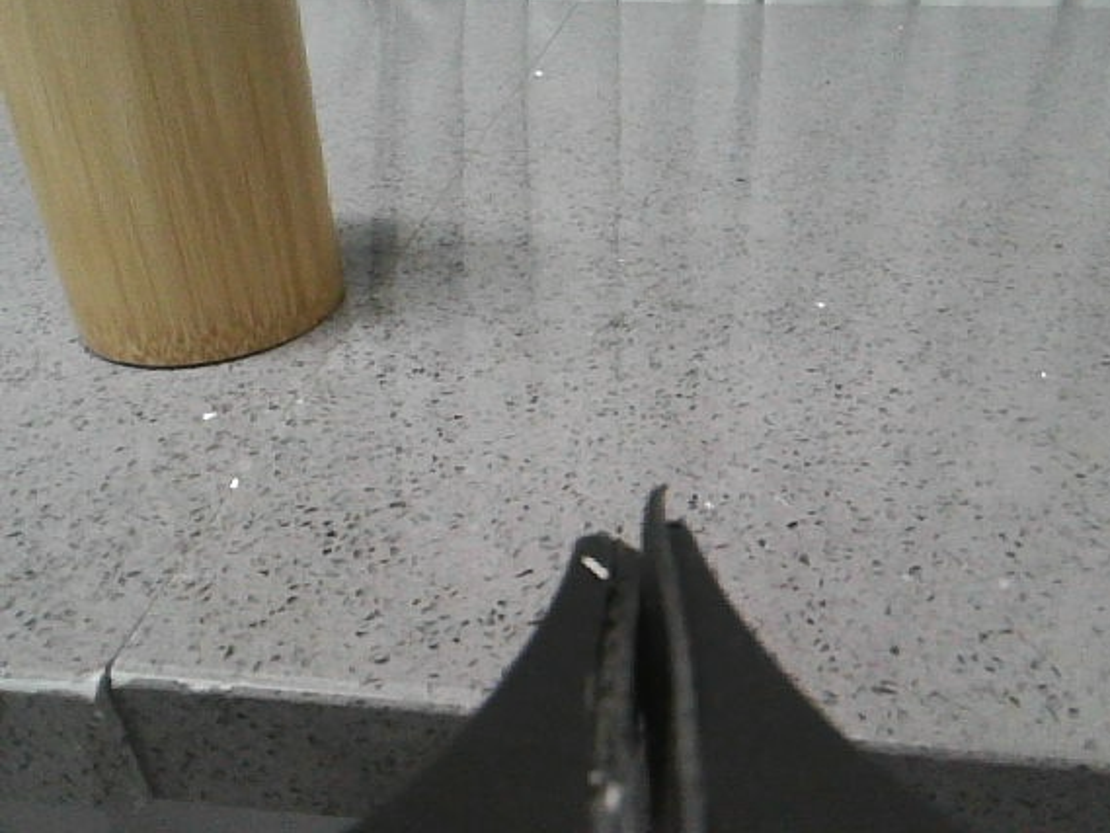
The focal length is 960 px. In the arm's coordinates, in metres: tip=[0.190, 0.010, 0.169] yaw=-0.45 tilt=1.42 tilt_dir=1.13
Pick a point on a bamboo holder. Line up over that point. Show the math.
Bamboo holder: pixel (166, 119)
Where the gripper would land: below the picture
Offset right in the picture ≈ -0.119 m
Offset up in the picture ≈ 0.158 m
Picture right, in the arm's axes = (cos(yaw), sin(yaw)) = (cos(-0.45), sin(-0.45)) = (0.900, -0.435)
Picture up, in the arm's axes = (-sin(yaw), cos(yaw)) = (0.435, 0.900)
Move = offset right × picture right + offset up × picture up = -0.119 × (0.900, -0.435) + 0.158 × (0.435, 0.900) = (-0.038, 0.194) m
New position = tip + move = (0.190, 0.010) + (-0.038, 0.194) = (0.152, 0.204) m
Distance to move = √((-0.038)² + 0.194²) = 0.198 m
Lined up before moving (within 0.02 m)? 0.198 ≥ 0.02, so no
